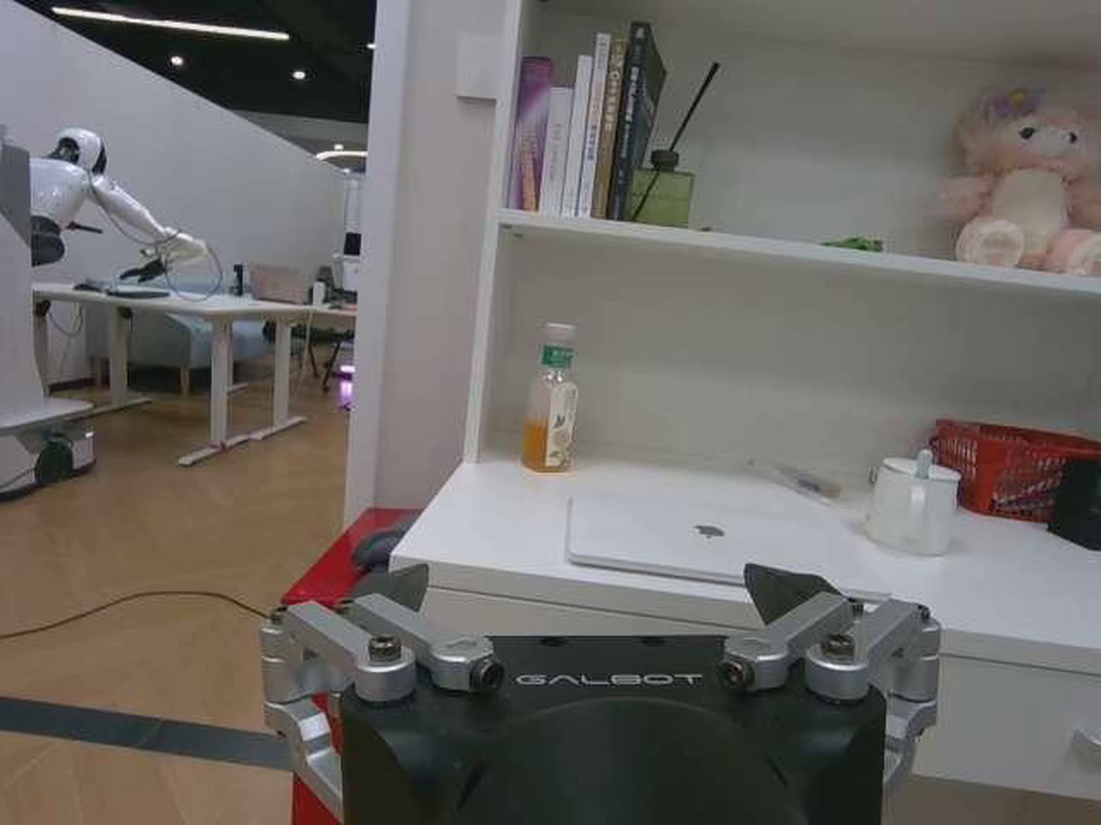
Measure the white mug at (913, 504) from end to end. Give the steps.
Actual span ≈ 12.1 cm
Edges: (902, 551), (927, 451)
Span in the image = √((927 - 902)² + (551 - 451)²) = 103 px
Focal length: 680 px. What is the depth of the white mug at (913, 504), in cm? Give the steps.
Depth = focal length × actual span / span in the image = 680 × 12.1 / 103 = 79.9 cm
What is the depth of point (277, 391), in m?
3.95
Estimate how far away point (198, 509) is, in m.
2.62
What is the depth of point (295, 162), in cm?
568.7
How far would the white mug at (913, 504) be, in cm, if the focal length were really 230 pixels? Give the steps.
Depth = focal length × actual span / span in the image = 230 × 12.1 / 103 = 27.0 cm
